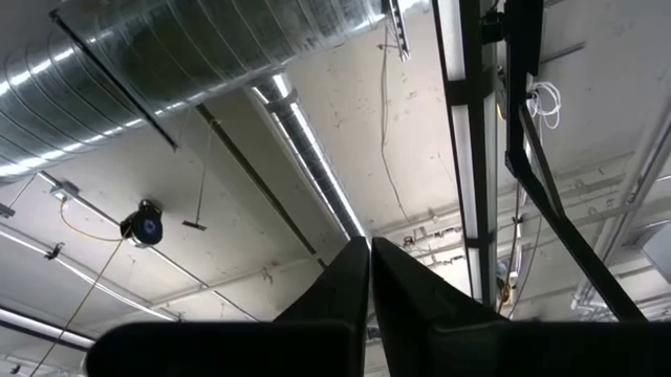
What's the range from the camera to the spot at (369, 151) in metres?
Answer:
2.26
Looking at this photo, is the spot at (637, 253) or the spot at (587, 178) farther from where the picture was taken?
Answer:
spot at (637, 253)
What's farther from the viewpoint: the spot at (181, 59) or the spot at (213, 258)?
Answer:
spot at (213, 258)
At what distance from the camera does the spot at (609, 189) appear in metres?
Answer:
2.70
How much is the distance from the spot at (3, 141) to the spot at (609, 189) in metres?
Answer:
4.00
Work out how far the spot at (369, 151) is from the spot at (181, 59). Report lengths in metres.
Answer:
1.26
